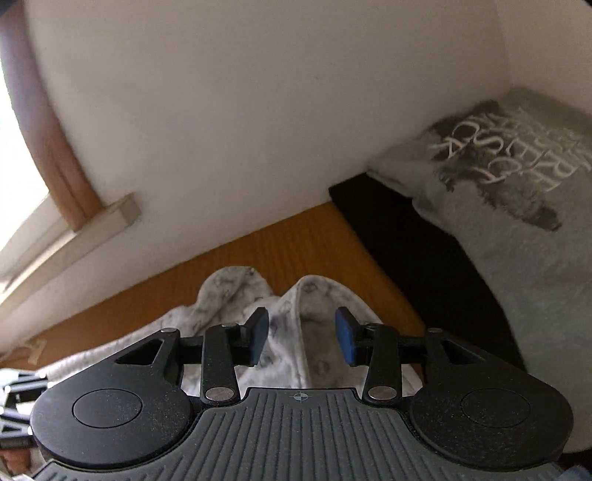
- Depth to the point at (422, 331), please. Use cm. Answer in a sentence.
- From the viewpoint of this photo, the point at (422, 331) is 16.2 centimeters away.
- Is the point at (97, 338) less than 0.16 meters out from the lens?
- no
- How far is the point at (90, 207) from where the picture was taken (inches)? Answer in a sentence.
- The point at (90, 207) appears at a camera distance of 10.6 inches.
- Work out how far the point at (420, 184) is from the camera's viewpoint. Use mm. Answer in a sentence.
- The z-distance from the camera to the point at (420, 184) is 210 millimeters.
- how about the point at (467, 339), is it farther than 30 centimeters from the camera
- no
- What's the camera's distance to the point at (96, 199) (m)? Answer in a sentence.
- Seen from the camera, the point at (96, 199) lies at a depth of 0.272 meters.
